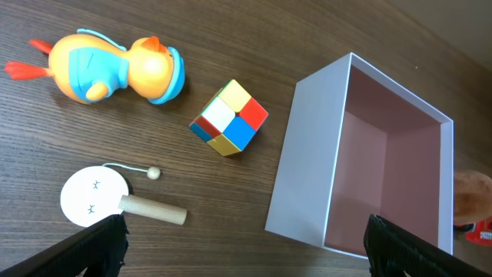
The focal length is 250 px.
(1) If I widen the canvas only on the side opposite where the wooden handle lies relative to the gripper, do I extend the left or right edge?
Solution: right
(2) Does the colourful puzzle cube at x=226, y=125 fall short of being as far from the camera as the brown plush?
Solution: yes
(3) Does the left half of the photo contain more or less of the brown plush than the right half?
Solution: less
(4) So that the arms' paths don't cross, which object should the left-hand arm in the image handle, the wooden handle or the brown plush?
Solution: the wooden handle
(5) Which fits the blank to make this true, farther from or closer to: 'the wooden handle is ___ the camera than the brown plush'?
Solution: closer to
